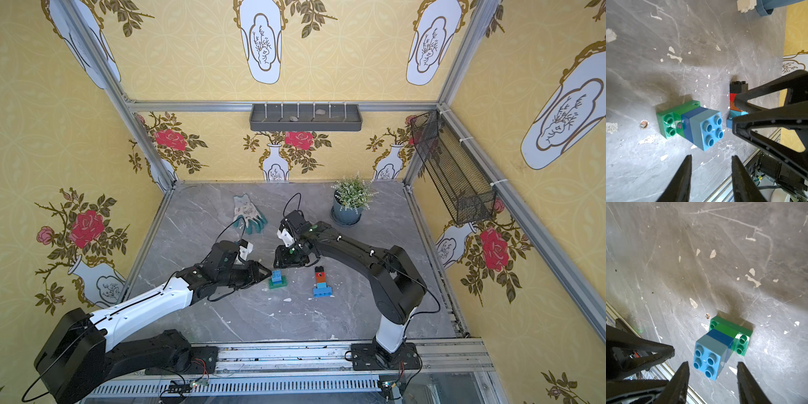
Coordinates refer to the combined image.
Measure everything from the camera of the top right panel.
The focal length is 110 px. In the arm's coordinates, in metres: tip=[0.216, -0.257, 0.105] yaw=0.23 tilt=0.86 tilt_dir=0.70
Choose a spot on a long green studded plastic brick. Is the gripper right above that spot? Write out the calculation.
Long green studded plastic brick: pixel (668, 125)
Going straight down, the gripper lands at: (667, 133)
Gap right in the picture ≈ 0.001 m
Gap up in the picture ≈ 0.011 m
Picture right, in the arm's axes = (cos(yaw), sin(yaw)) = (cos(0.23), sin(0.23)) = (0.974, 0.228)
Picture up, in the arm's axes = (-sin(yaw), cos(yaw)) = (-0.228, 0.974)
Move = gap right × picture right + gap up × picture up = 0.001 × (0.974, 0.228) + 0.011 × (-0.228, 0.974) = (-0.002, 0.011) m
Target = tip + move = (0.216, -0.257) + (-0.002, 0.011) = (0.214, -0.246) m
Length of the move = √((-0.002)² + 0.011²) = 0.011 m
Lined up (within 0.02 m)? 0.011 < 0.02, so yes
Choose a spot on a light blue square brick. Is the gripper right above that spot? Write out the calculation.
Light blue square brick: pixel (708, 130)
Going straight down, the gripper lands at: (667, 133)
Gap right in the picture ≈ 0.016 m
Gap up in the picture ≈ 0.016 m
Picture right, in the arm's axes = (cos(yaw), sin(yaw)) = (cos(0.23), sin(0.23)) = (0.974, 0.228)
Picture up, in the arm's axes = (-sin(yaw), cos(yaw)) = (-0.228, 0.974)
Move = gap right × picture right + gap up × picture up = 0.016 × (0.974, 0.228) + 0.016 × (-0.228, 0.974) = (0.012, 0.019) m
Target = tip + move = (0.216, -0.257) + (0.012, 0.019) = (0.228, -0.238) m
Length of the move = √(0.012² + 0.019²) = 0.022 m
Lined up (within 0.02 m)? 0.022 ≥ 0.02, so no
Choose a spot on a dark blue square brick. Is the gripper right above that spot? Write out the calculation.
Dark blue square brick: pixel (687, 126)
Going straight down, the gripper lands at: (667, 133)
Gap right in the picture ≈ 0.010 m
Gap up in the picture ≈ 0.016 m
Picture right, in the arm's axes = (cos(yaw), sin(yaw)) = (cos(0.23), sin(0.23)) = (0.974, 0.228)
Picture up, in the arm's axes = (-sin(yaw), cos(yaw)) = (-0.228, 0.974)
Move = gap right × picture right + gap up × picture up = 0.010 × (0.974, 0.228) + 0.016 × (-0.228, 0.974) = (0.006, 0.018) m
Target = tip + move = (0.216, -0.257) + (0.006, 0.018) = (0.222, -0.239) m
Length of the move = √(0.006² + 0.018²) = 0.019 m
Lined up (within 0.02 m)? 0.019 < 0.02, so yes
